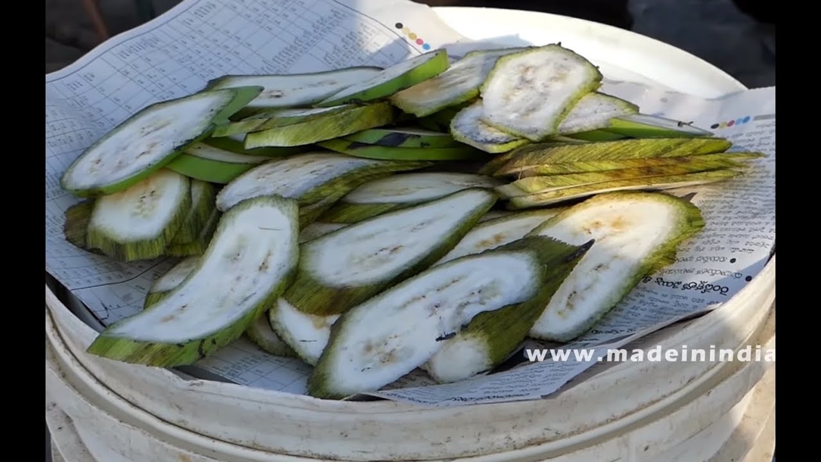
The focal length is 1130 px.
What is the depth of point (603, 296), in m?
0.476
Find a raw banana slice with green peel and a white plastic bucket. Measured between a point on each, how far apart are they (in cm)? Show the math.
Raw banana slice with green peel: at (423, 317), depth ≈ 44.9 cm
White plastic bucket: at (415, 432), depth ≈ 42.3 cm
Difference across the image ≈ 4.1 cm
Depth difference = 44.9 − 42.3 = 2.6 cm
Distance = √(difference across the image² + depth difference²) = √(4.1² + 2.6²) = 4.9 cm
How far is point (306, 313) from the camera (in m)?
0.464
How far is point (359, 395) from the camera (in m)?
0.418
